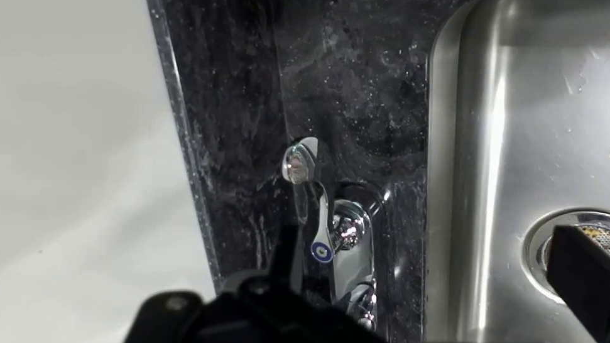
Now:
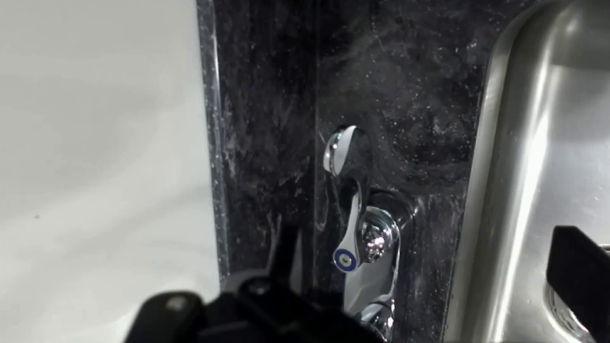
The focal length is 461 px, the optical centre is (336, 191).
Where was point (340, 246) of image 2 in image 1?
[316, 240]
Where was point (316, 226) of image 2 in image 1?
[300, 220]
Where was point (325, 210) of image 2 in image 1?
[305, 204]
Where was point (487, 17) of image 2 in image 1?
[423, 20]
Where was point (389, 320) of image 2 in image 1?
[373, 297]
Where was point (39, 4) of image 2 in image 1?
[17, 75]
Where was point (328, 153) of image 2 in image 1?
[286, 165]
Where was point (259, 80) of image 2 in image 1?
[224, 100]
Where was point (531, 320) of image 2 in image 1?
[513, 282]
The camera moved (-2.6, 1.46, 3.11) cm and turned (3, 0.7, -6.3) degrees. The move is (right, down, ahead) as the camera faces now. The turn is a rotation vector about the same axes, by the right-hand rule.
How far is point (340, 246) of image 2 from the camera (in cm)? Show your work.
In image 1: (316, 240)
Lens distortion: small
With the camera's turn undone = (316, 240) rotated by (-3, -0.7, 6.3) degrees = (304, 262)
Disparity in x = 304 − 340 = -36 px
Pixels from centre = 304 − 336 = -32 px
Depth = (focal length × move right − pixels from centre × move ahead) ÷ disparity = (461 × (-2.6) − (-32) × 3.11) ÷ (-36) = (-1198.6 − (-99.52)) ÷ (-36) = -1099.08 ÷ (-36) = 30.5 cm
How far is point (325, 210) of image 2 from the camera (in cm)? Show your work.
In image 1: (305, 204)
Lens distortion: small
With the camera's turn undone = (305, 204) rotated by (-3, -0.7, 6.3) degrees = (297, 224)
Disparity in x = 297 − 325 = -28 px
Pixels from centre = 297 − 336 = -39 px
Depth = (focal length × move right − pixels from centre × move ahead) ÷ disparity = (461 × (-2.6) − (-39) × 3.11) ÷ (-28) = (-1198.6 − (-121.29)) ÷ (-28) = -1077.31 ÷ (-28) = 38.5 cm
